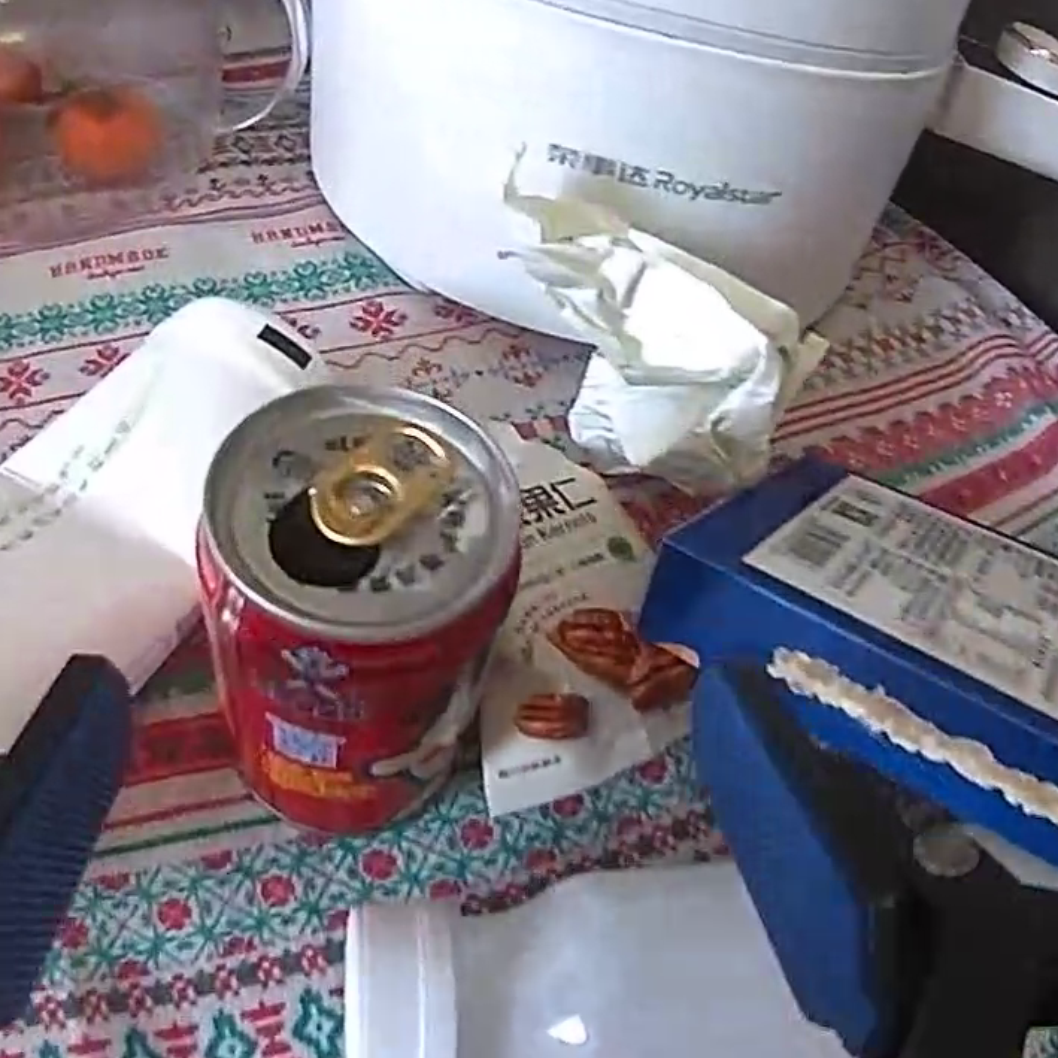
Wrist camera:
<question>open gripper how much for the can @ 358,609?
A. 0.064m
B. 0.045m</question>
<answer>B</answer>
<question>From where this photo was taken, how far away is the can @ 358,609?
A. 0.176m
B. 0.124m</question>
<answer>B</answer>
